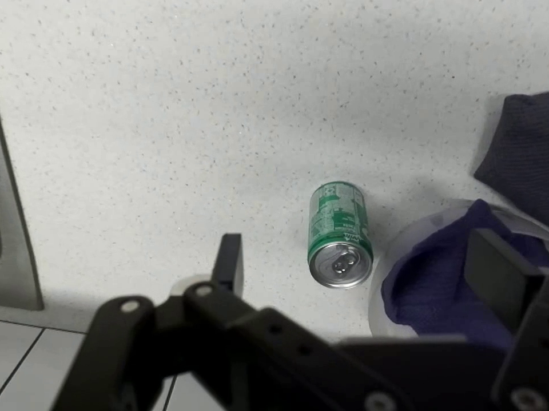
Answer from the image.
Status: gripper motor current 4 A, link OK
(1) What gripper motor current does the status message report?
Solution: The gripper motor current is reported as 4 A.
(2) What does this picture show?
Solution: It shows a green and silver can on a speckled white counter, with dark cloths to the right and a black gripper in the foreground.
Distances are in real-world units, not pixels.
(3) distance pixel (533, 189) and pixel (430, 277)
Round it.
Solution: approx. 12 cm
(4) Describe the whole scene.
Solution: A small green and silver can lies on a white speckled countertop, with black gripper parts reaching in from the bottom of the view. To the right, a purple cloth sits in a pale container, and a dark grey cloth lies above it. Part of a metal edge shows at the left, and white tiles are visible at the lower left.
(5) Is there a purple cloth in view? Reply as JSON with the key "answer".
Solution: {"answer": "yes"}
